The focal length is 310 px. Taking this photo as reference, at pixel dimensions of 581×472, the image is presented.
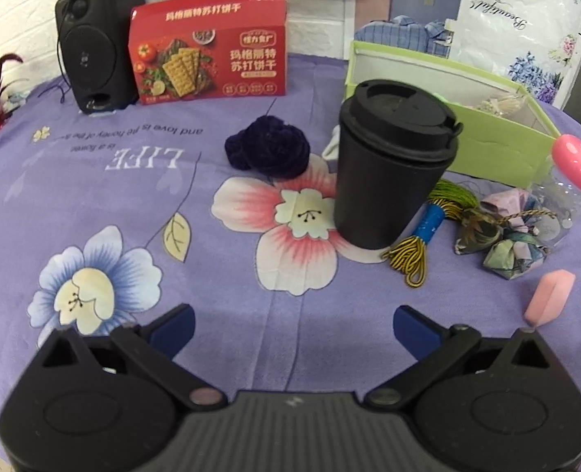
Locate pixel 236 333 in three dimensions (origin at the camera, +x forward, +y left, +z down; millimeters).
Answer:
(198, 37, 66)

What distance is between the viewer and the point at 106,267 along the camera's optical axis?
225 mm

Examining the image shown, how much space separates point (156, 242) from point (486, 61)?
1.971 feet

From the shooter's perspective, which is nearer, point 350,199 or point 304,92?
point 350,199

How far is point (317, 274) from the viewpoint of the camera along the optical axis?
232mm

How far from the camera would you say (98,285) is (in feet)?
0.701

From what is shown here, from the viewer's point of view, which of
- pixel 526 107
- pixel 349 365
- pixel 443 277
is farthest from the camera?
pixel 526 107

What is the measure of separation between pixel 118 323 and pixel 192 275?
2.80 inches

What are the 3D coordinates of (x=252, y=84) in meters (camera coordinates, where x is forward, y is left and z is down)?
(0.394, 0.055, -0.215)

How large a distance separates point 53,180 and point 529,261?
0.532 meters

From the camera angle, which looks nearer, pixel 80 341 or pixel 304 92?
pixel 80 341

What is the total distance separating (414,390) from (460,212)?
0.841ft

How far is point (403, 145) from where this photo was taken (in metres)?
0.165

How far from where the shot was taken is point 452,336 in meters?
0.088

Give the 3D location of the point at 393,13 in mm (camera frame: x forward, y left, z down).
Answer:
(382, -166, -365)

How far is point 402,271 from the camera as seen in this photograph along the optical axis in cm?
23.3

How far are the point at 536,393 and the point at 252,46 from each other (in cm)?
43.2

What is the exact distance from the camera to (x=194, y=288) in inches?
8.61

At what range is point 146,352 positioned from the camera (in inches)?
2.97

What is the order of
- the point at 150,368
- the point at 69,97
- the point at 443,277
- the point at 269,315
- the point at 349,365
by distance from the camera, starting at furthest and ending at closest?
the point at 69,97 > the point at 443,277 > the point at 269,315 > the point at 349,365 > the point at 150,368

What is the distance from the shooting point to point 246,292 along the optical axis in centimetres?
21.9

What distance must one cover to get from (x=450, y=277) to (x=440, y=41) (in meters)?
0.422
